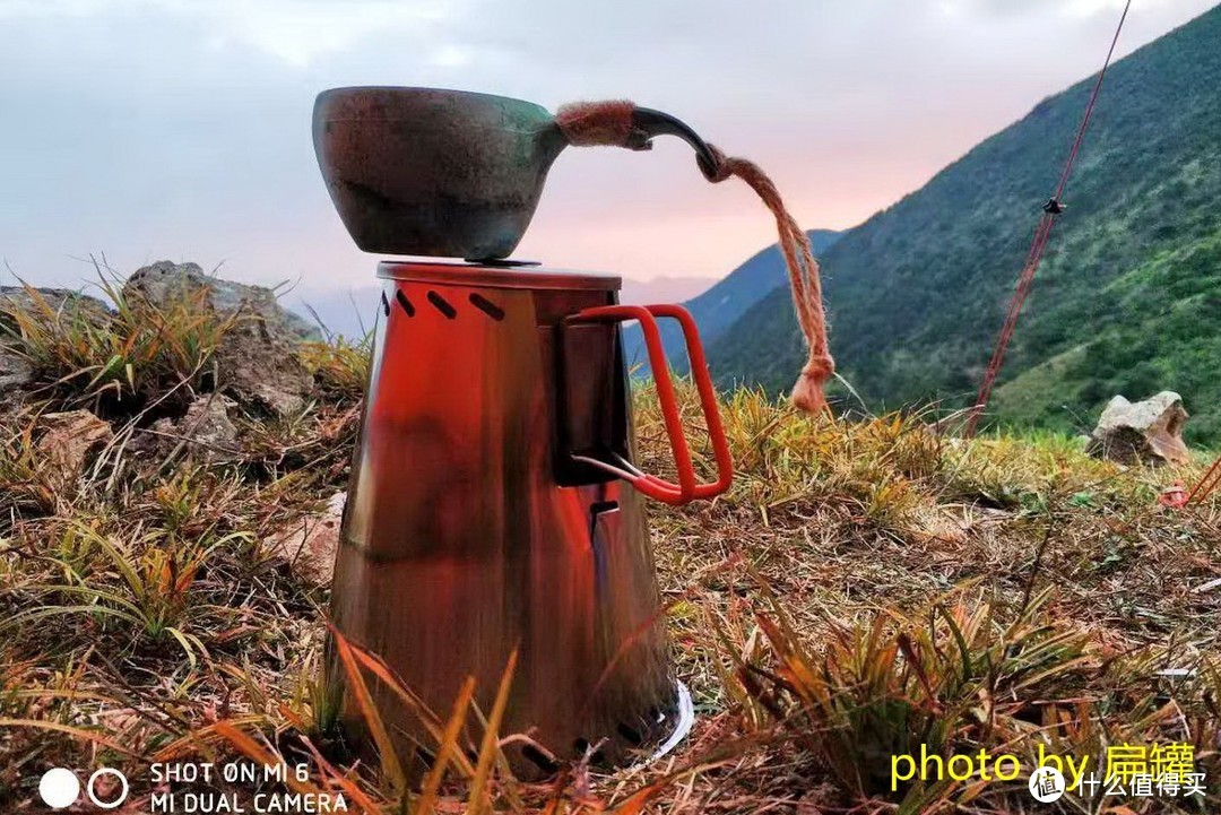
Operator: From this photo, how wide is the red wire handle at pixel 670,405 in millimetres?
Robot: 51 millimetres
Operator: Please tell me whether the red wire handle at pixel 670,405 or the hanging cord at pixel 788,230 is farther from the camera.
Robot: The hanging cord
